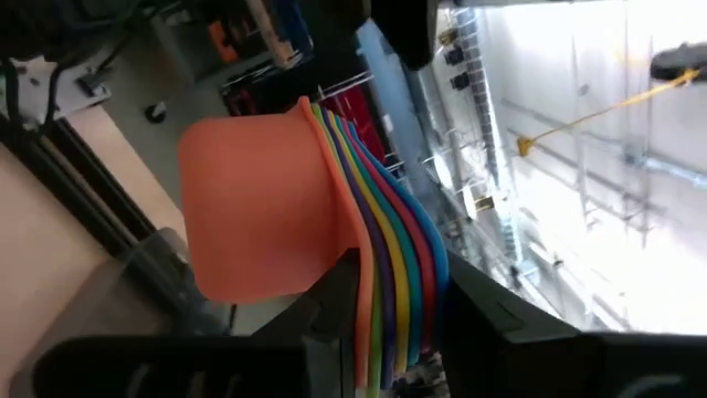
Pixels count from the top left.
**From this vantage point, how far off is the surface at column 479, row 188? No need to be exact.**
The camera sees the surface at column 479, row 188 at a depth of 16 ft.

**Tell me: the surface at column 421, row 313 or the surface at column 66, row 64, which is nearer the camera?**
Of the surface at column 421, row 313 and the surface at column 66, row 64, the lower depth value goes to the surface at column 421, row 313.

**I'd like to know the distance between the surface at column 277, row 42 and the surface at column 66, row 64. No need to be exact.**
Taking depth into account, the surface at column 277, row 42 and the surface at column 66, row 64 are 9 ft apart.

